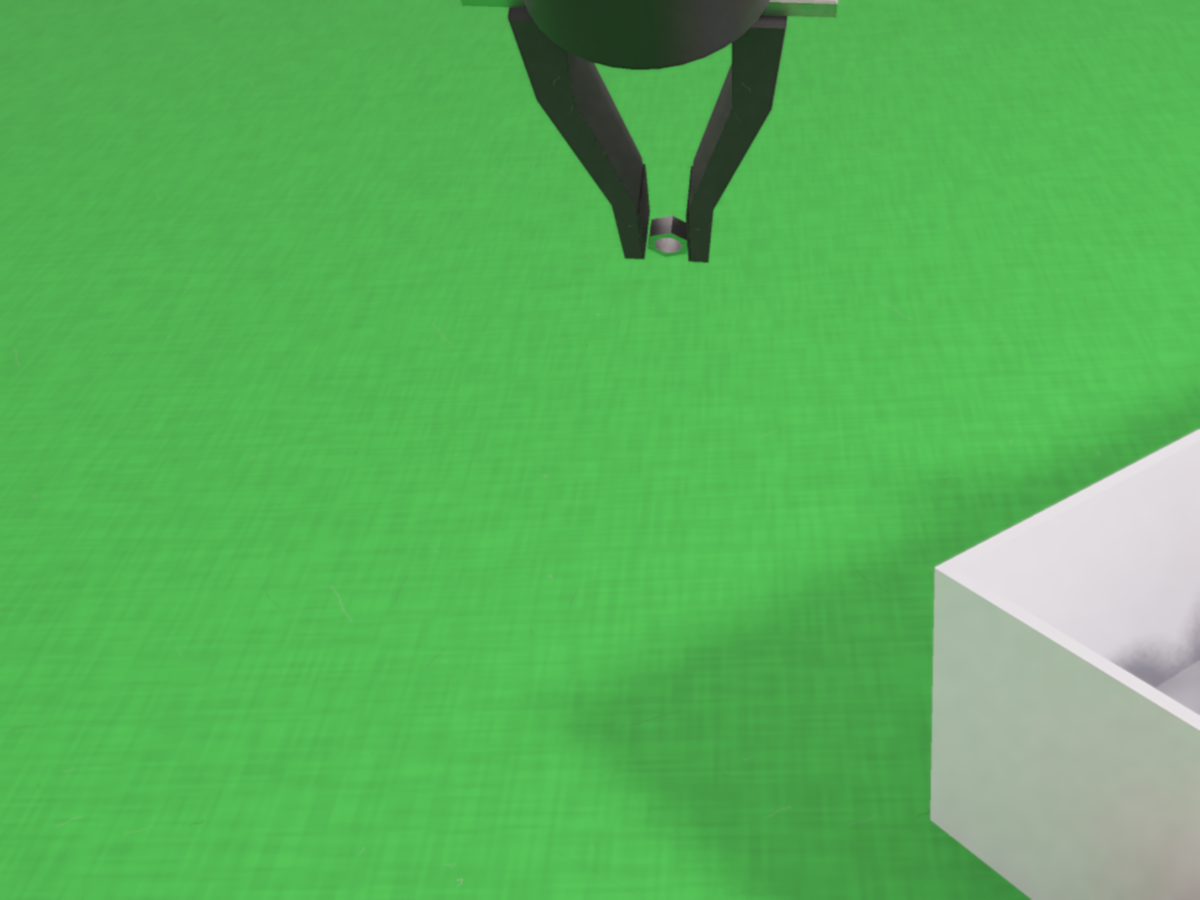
Q1. More than 30cm between the camera and pixel (x=1019, y=707)?
A1. Yes

Q2. From pixel (x=1195, y=694), how far is the nut at (x=667, y=236), in cm? Tell me briefly.
A2. 32.2cm or so.

Q3. Say whether pixel (x=82, y=119) sits closer to the lens than the nut at (x=667, y=236) does.
A3. No

Q4. What's the depth of pixel (x=740, y=7) in this frame, in cm? Tell me briefly.
A4. Approximately 36.1cm.

Q5. Which one is more distant from the lens: pixel (x=1120, y=648) or pixel (x=980, y=599)? Answer in a sentence.
A5. The more distant is pixel (x=1120, y=648).

Q6. Verify: pixel (x=1025, y=751) has smaller depth from the camera than pixel (x=1195, y=694).
A6. Yes

Q7. Estimate the real-world distance between pixel (x=1120, y=648) and pixel (x=980, y=599). [cm] Tell me briefly.
A7. Close to 12.9cm.

